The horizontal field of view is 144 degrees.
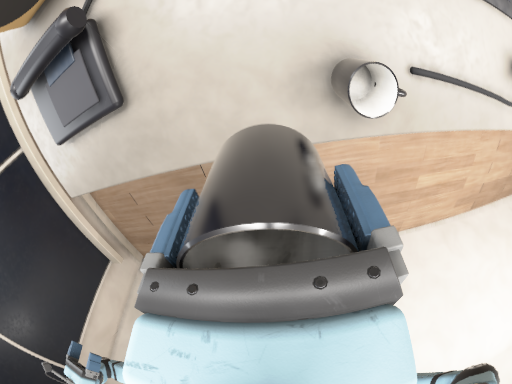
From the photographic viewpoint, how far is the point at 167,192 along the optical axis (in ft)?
4.883

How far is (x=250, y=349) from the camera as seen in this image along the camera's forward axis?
44mm

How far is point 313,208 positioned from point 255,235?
97 millimetres

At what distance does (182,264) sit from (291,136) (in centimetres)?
9.3

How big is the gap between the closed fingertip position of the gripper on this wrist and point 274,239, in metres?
0.043

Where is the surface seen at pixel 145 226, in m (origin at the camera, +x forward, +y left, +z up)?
(1.792, 1.091, -0.341)

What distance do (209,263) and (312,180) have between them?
0.080 m

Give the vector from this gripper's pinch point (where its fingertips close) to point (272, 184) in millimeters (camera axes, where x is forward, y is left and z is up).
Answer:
(-53, 1, 8)

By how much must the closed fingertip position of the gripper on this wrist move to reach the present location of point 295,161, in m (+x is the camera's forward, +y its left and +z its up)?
(-0.036, -0.011, 0.019)

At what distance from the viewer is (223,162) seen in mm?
107

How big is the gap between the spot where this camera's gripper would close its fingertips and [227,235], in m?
0.042

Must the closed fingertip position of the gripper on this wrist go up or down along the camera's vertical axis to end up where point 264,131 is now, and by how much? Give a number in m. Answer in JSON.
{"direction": "up", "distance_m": 0.042}

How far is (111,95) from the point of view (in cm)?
29.6

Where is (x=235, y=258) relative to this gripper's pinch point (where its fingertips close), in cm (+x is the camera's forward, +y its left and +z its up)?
(0.7, 2.2, -4.2)

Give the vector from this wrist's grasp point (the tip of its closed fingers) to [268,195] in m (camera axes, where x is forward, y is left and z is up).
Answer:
(-0.058, 0.003, 0.004)

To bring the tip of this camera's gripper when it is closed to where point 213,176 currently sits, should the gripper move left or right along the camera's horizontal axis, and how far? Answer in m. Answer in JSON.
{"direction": "left", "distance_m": 0.029}

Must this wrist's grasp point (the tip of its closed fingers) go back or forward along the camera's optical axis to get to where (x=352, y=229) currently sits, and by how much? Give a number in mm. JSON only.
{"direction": "back", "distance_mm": 43}

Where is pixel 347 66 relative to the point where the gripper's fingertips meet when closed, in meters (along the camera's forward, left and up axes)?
(0.113, -0.130, 0.193)

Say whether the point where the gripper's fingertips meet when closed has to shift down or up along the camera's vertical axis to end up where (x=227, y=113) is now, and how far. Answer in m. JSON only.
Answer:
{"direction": "up", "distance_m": 0.153}

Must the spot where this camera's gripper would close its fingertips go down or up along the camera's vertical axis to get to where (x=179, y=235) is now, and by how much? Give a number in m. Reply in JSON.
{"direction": "down", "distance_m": 0.018}
